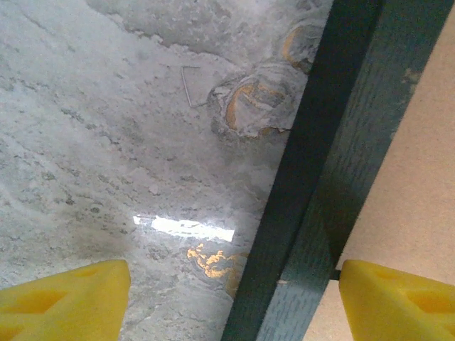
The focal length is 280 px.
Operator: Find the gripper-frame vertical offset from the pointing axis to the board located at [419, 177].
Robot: The up/down move of the end effector in its own frame that lines it up with the board located at [419, 177] is 21 mm up.
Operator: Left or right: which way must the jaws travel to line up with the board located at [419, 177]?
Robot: Right, I think.
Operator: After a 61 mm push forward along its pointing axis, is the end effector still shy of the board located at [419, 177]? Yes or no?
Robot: No.
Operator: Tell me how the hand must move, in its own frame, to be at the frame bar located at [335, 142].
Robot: 26 mm right, 47 mm up and 0 mm back to get there.
